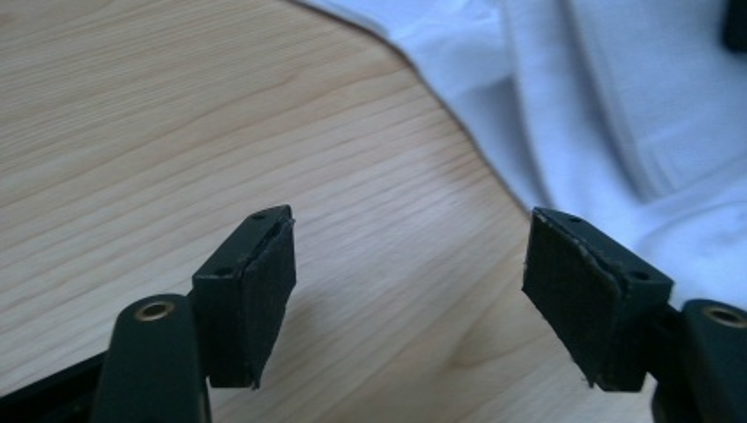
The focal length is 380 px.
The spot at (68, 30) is 0 cm above the tabletop.
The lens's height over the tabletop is 11 cm.
